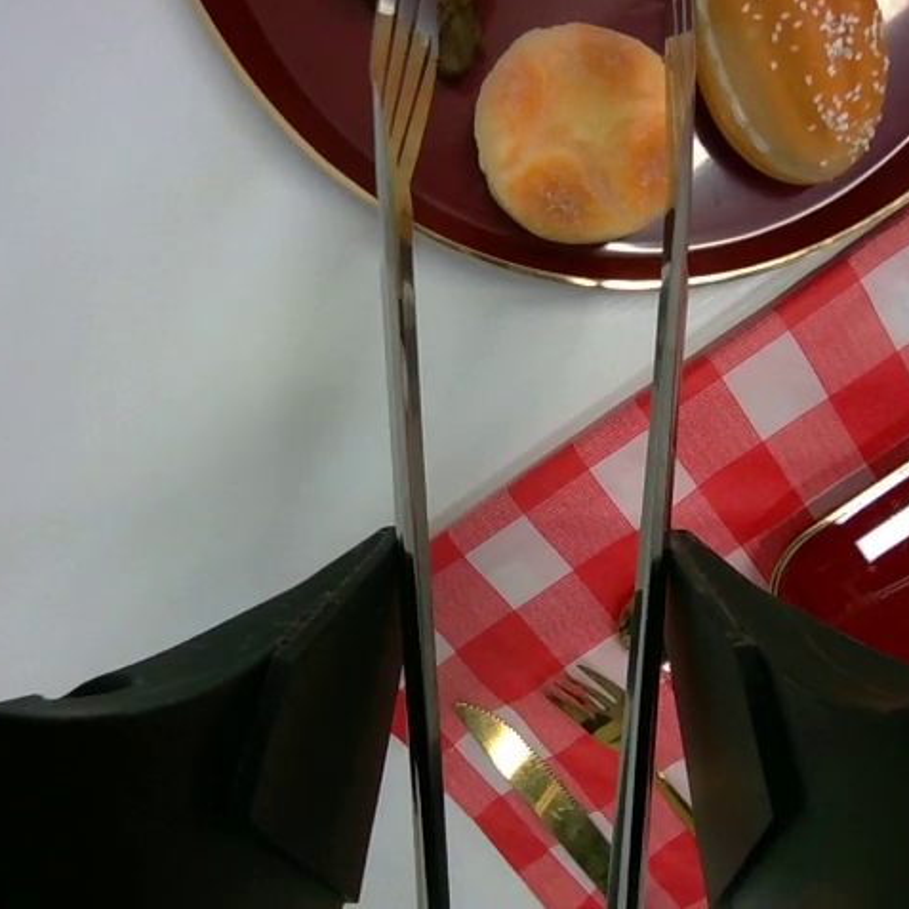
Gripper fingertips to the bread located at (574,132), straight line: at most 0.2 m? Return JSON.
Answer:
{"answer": true}
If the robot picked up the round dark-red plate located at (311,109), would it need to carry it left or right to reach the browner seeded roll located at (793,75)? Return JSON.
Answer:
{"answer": "right"}
